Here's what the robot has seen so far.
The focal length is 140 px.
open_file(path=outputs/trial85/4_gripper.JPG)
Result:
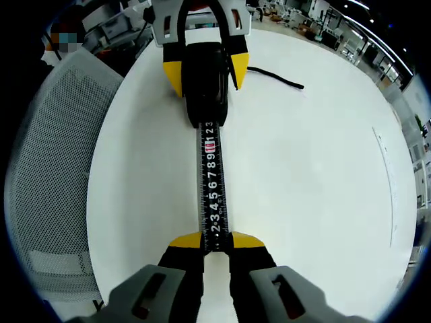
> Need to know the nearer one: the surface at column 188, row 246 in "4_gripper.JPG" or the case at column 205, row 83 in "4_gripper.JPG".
the surface at column 188, row 246 in "4_gripper.JPG"
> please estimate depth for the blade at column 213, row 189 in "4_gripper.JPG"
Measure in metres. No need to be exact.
0.13m
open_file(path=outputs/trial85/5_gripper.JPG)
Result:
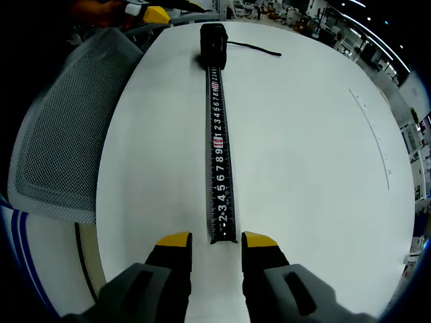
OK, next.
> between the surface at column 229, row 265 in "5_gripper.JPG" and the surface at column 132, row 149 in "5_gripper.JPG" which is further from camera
the surface at column 132, row 149 in "5_gripper.JPG"
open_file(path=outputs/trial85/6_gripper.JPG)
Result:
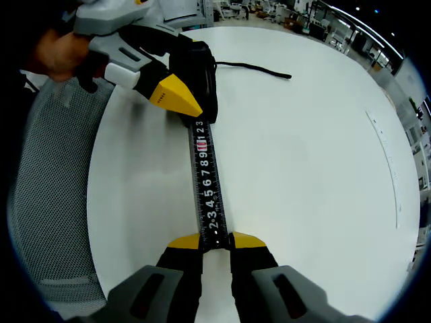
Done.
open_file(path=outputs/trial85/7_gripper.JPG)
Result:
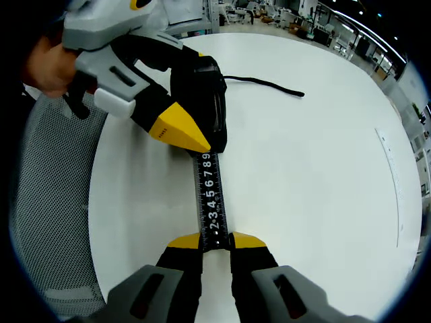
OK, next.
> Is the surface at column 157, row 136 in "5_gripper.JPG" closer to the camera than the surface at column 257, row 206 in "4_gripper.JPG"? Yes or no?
no
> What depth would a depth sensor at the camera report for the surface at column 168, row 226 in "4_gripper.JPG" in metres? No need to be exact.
0.13m
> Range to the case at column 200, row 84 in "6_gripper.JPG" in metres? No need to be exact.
0.12m
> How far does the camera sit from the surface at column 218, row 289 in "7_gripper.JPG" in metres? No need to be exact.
0.10m
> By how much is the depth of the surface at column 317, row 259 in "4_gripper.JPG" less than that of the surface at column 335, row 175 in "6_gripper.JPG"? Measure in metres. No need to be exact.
0.03m
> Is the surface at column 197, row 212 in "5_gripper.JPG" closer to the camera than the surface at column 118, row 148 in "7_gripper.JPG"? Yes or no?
yes
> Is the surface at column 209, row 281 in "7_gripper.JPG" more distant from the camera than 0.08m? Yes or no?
yes
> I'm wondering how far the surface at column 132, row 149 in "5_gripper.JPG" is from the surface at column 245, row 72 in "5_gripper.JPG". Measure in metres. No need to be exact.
0.23m
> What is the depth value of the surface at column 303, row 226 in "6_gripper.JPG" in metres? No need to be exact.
0.12m
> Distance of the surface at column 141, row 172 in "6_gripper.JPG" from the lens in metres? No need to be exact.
0.15m
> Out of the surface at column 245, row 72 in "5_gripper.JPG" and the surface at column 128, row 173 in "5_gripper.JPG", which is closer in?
the surface at column 128, row 173 in "5_gripper.JPG"
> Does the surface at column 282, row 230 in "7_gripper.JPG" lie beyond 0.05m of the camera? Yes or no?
yes
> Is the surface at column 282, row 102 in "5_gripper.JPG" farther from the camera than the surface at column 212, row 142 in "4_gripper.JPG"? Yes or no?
yes
